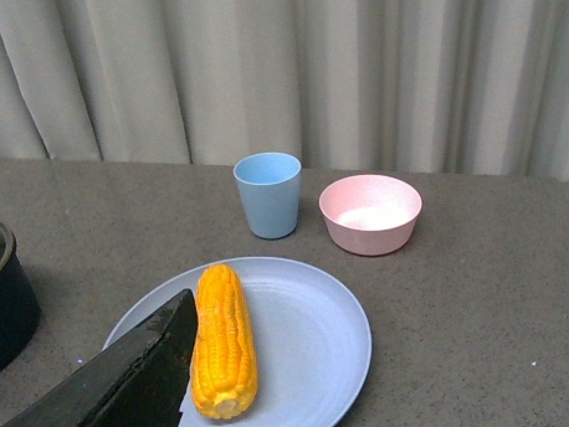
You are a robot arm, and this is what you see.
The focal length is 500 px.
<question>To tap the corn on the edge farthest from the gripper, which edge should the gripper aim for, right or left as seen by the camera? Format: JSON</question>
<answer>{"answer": "left"}</answer>
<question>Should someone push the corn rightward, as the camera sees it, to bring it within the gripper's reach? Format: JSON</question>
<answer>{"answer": "yes"}</answer>
